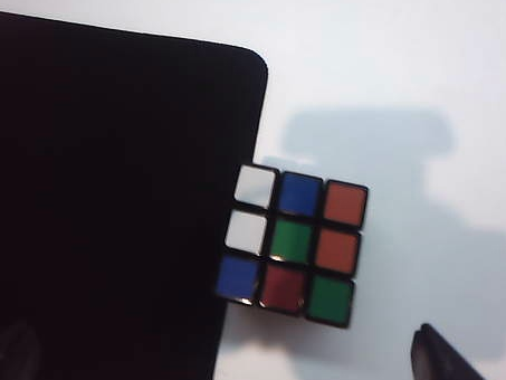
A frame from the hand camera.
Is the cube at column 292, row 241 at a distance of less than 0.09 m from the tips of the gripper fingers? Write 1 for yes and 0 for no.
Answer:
0
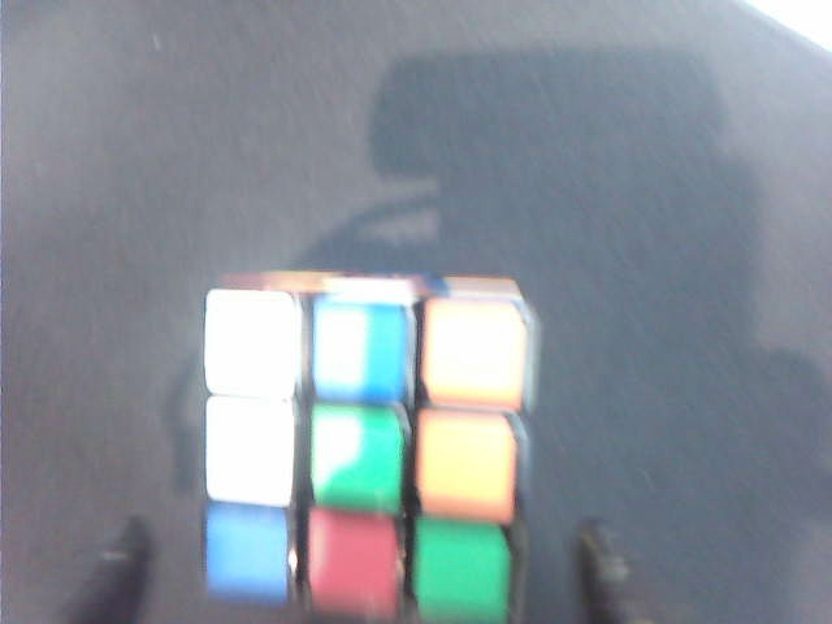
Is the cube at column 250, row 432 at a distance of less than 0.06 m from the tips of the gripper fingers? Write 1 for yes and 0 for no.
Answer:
1
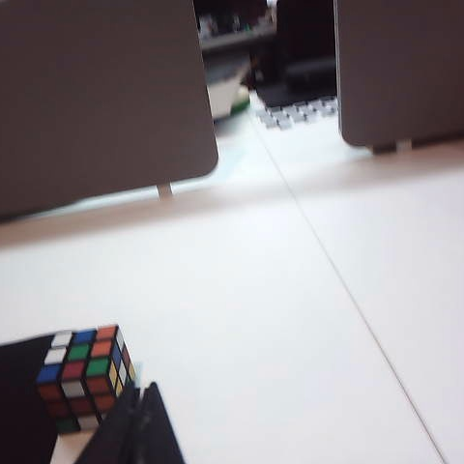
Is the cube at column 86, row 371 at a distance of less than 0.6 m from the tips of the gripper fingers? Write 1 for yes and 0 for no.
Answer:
1
